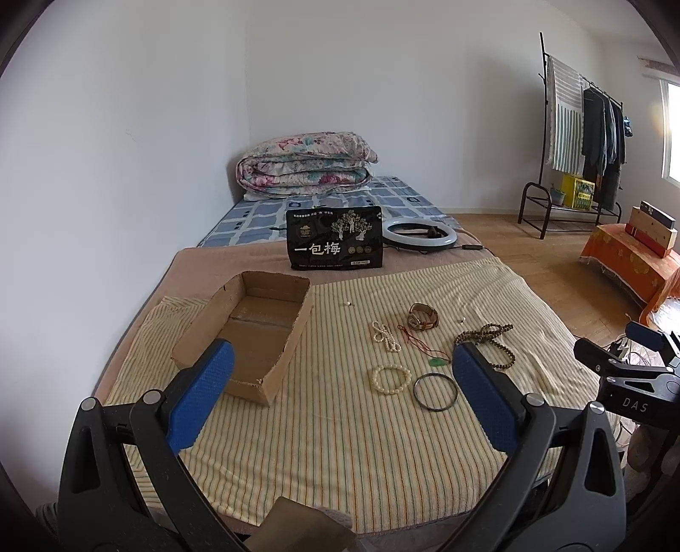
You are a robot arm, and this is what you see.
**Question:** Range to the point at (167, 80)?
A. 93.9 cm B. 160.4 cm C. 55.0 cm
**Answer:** C

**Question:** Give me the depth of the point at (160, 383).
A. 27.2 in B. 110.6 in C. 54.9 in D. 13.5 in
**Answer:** D

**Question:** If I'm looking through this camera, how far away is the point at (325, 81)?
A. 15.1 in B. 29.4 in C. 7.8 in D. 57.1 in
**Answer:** D

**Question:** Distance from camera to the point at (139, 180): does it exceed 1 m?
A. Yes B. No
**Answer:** B

